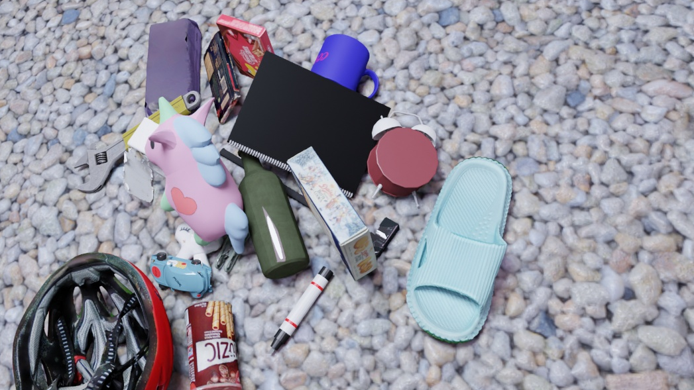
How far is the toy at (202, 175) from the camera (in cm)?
86.0
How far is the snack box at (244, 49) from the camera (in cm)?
100.8
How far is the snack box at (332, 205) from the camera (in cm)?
82.2
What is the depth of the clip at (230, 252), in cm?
93.0
